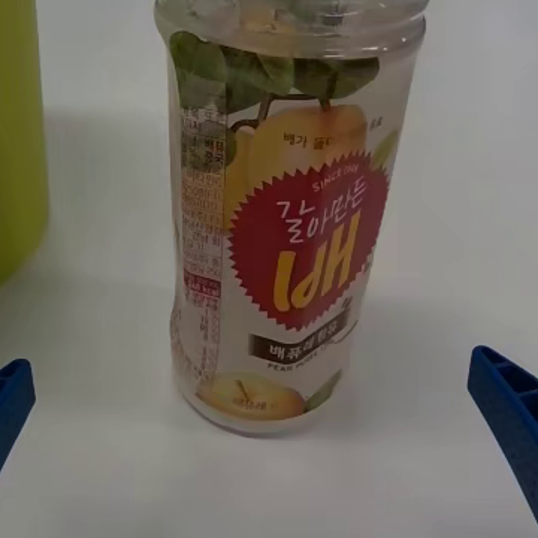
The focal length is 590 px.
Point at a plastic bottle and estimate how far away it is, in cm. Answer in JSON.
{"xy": [290, 79], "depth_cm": 12.6}
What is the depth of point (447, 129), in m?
0.39
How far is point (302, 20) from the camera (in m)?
0.12
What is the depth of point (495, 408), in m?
0.13
